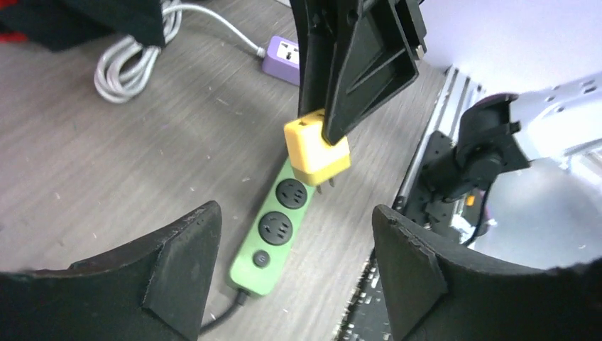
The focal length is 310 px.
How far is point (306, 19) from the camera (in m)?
0.215
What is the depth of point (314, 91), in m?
0.229
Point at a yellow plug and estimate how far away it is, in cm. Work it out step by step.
Position in the image: (320, 160)
Edges: (303, 116), (330, 178)
Apparent size = √((330 - 303)² + (178 - 116)²) = 68 px
Actual size ≈ 4.9 cm
Distance = focal length · actual size / apparent size = 310 · 4.9 / 68 = 22.3 cm
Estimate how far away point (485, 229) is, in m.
0.457
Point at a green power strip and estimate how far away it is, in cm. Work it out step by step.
Position in the image: (255, 270)
Edges: (254, 219), (294, 238)
Apparent size = √((294 - 254)² + (238 - 219)²) = 44 px
Actual size ≈ 4.5 cm
Distance = focal length · actual size / apparent size = 310 · 4.5 / 44 = 31.7 cm
